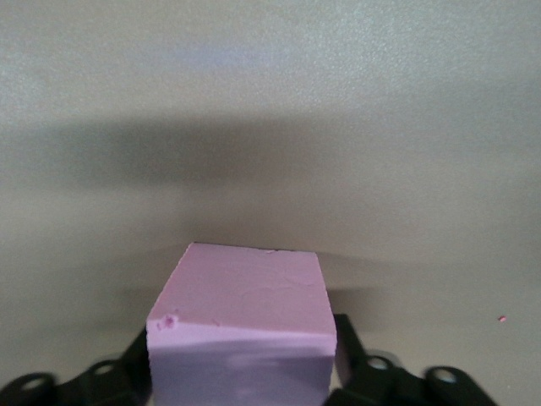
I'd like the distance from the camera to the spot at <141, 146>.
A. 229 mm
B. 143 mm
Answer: B. 143 mm
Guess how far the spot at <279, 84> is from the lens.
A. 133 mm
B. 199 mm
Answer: A. 133 mm
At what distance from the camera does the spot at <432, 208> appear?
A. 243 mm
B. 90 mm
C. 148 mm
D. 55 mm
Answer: C. 148 mm
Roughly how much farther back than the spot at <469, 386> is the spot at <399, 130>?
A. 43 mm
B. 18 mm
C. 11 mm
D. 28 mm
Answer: A. 43 mm
